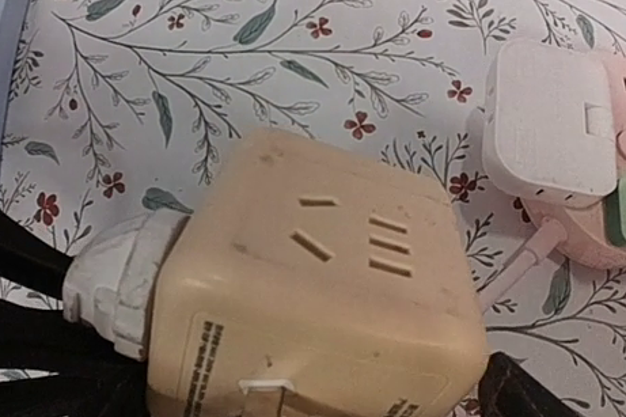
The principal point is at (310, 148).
Give the beige cube adapter's location relative to the fingertip point as (x, y, z) in mm; axes follow the camera with x right, y up, z backward. Answer: (0, 32, 27)
